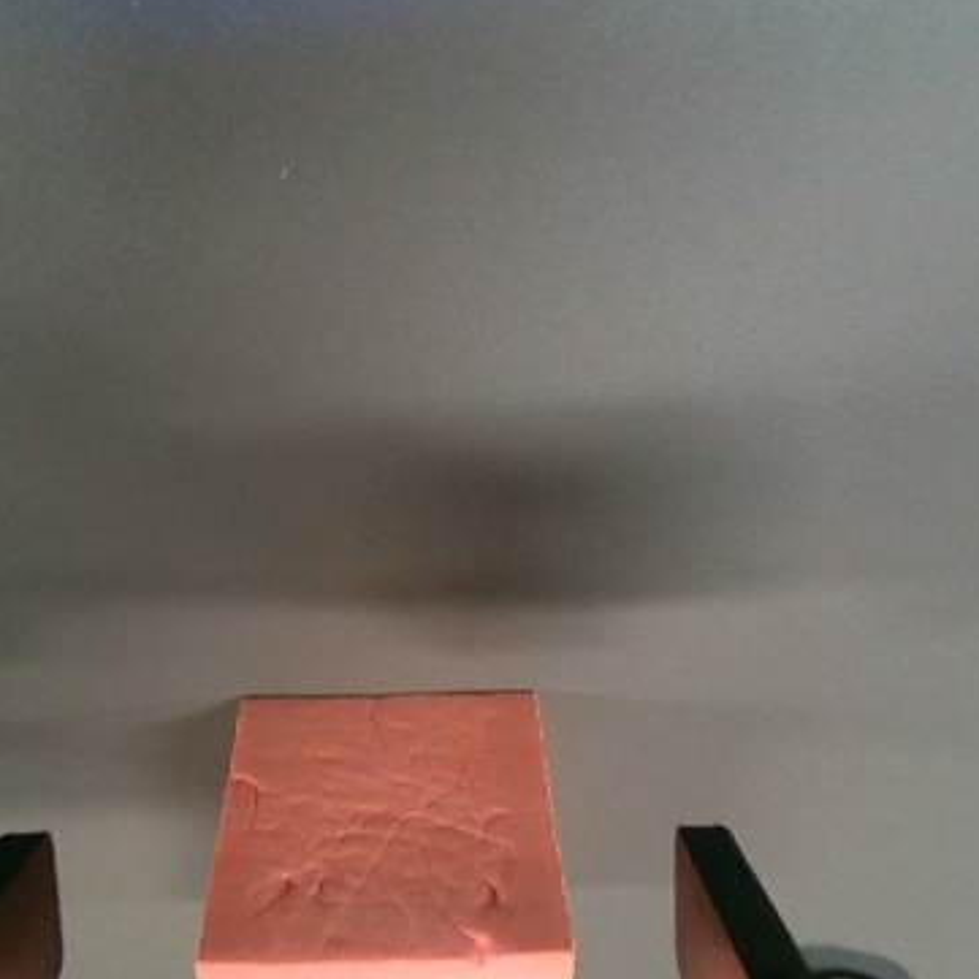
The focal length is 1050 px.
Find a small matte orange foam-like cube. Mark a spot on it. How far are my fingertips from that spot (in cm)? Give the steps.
Where the fingertips would meet: at (368, 847), depth ≈ 16.4 cm
Small matte orange foam-like cube: at (386, 964), depth ≈ 17.3 cm
Forward = object depth − fingertip depth = 17.3 − 16.4 = 0.9 cm
Right of the fingertips ≈ 0.2 cm
Down from the fingertips ≈ 2.3 cm
Straight-line distance = √(forward² + right² + down²) = √(0.9² + 0.2² + 2.3²) = 2.5 cm
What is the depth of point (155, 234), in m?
0.166
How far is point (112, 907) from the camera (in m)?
0.258
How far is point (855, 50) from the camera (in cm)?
15.2
